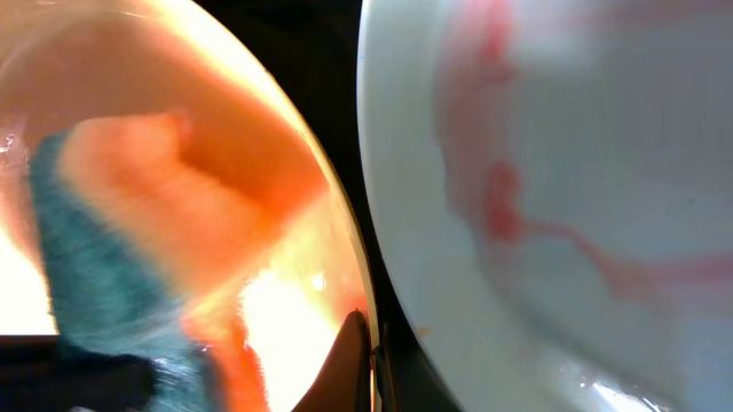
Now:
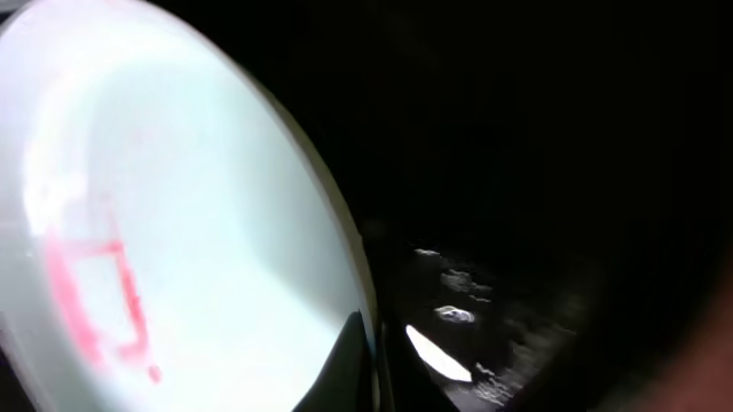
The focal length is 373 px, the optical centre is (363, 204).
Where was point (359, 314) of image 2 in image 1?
on the gripper
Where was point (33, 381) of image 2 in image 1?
out of view
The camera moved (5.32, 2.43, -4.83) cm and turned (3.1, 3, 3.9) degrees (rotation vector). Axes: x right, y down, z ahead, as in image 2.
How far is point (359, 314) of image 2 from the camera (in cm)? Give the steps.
Match in image 1: it moves with the camera, so can't triangulate
Depth by eye ≈ 8.8 cm
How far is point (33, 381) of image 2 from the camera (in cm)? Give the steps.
Match in image 1: out of view, so can't triangulate
Depth by eye ≈ 16.7 cm
